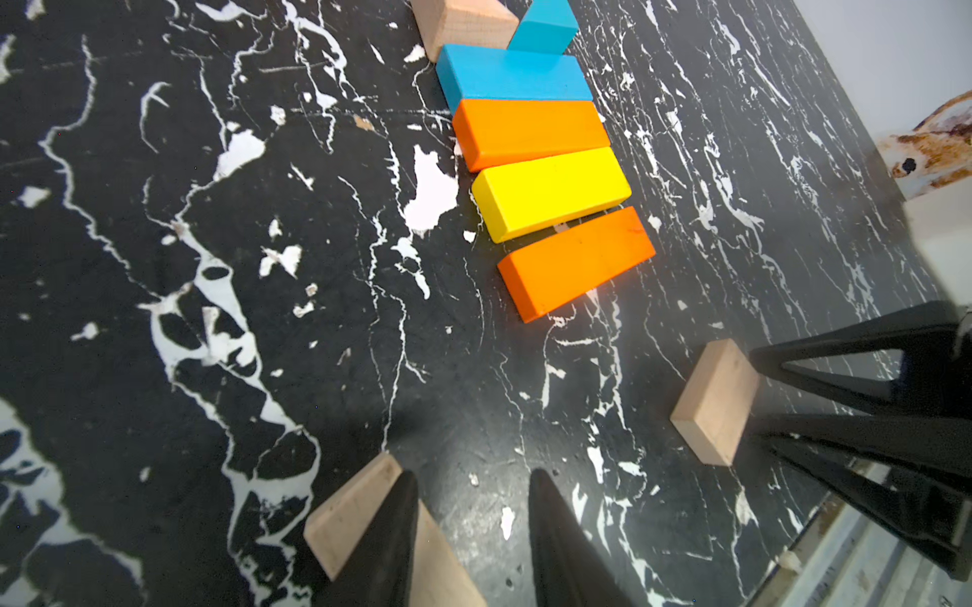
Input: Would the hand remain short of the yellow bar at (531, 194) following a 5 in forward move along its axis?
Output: No.
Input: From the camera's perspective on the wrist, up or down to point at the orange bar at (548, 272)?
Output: Up, as the camera sees it.
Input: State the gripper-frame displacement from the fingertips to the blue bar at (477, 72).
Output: Looks like 0.0 in right, 4.1 in up and 5.3 in forward.
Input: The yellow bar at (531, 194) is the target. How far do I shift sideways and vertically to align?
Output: 1.0 in right and 2.2 in up should do it.
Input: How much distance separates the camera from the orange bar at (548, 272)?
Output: Looks like 6.0 in.
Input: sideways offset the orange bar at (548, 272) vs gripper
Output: 1.3 in right, more or less.
